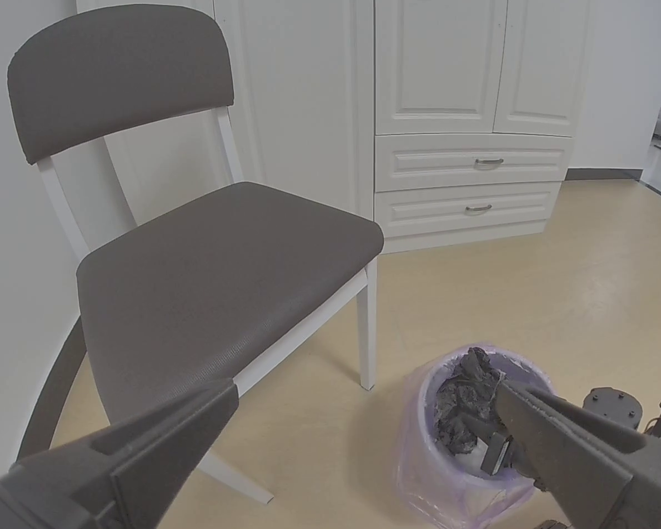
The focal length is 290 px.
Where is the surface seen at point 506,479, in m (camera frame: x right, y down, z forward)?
(0.213, 0.281, 0.275)

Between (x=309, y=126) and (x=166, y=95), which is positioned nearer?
(x=166, y=95)

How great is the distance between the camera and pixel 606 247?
94.8 cm

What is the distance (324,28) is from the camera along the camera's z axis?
583 millimetres

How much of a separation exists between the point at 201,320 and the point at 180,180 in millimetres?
676

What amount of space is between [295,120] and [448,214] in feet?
2.013

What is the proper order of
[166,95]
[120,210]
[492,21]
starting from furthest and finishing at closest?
[120,210]
[492,21]
[166,95]

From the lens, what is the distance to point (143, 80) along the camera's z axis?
0.372 m

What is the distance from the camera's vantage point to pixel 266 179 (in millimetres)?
833

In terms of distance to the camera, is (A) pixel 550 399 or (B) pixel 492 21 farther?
(B) pixel 492 21

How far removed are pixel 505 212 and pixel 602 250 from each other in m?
0.541

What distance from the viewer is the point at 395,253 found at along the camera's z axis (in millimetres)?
1066

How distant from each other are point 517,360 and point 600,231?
4.049 ft

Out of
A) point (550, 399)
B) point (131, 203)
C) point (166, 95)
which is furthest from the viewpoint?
point (131, 203)

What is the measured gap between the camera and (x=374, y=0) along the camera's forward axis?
1.780 feet

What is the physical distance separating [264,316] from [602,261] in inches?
52.53

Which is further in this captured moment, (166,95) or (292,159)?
(292,159)

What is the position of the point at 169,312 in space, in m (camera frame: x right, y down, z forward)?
(-0.174, 0.053, 0.293)

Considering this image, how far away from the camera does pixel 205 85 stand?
454 mm

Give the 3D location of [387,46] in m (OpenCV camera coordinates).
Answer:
(0.138, -0.568, 0.619)

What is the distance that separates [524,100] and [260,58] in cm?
81.2

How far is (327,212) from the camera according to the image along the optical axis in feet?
1.433

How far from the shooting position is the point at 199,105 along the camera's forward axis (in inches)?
18.55
